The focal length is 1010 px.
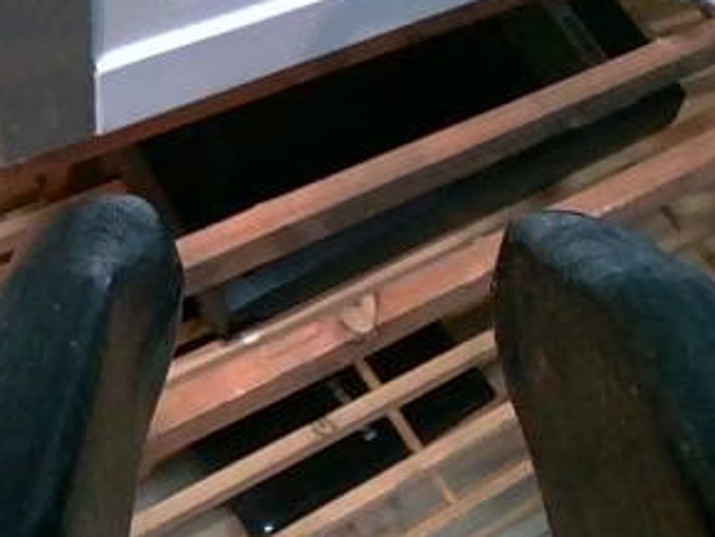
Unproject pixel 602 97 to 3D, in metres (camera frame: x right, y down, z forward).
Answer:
(0.063, -0.045, 0.262)

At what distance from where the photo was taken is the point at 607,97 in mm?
264

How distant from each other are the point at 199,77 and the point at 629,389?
16.2 cm

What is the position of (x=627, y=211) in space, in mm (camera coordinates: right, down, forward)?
(65, -15, 251)

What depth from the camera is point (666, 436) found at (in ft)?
0.23

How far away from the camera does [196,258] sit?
0.21 meters

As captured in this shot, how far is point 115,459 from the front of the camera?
7.7 cm

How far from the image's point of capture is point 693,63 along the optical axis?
283 millimetres

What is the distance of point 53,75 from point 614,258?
0.448 ft

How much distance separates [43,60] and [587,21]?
17.5 cm

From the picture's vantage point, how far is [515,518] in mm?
851

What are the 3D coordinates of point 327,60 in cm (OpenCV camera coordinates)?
(-0.7, -5.1, 24.2)

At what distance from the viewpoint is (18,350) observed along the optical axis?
69mm

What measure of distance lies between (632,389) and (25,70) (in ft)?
0.47

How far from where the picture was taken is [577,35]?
29.6cm

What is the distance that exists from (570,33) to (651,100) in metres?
0.03

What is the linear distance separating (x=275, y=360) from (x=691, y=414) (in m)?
0.15

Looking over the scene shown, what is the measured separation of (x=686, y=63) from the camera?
0.28m
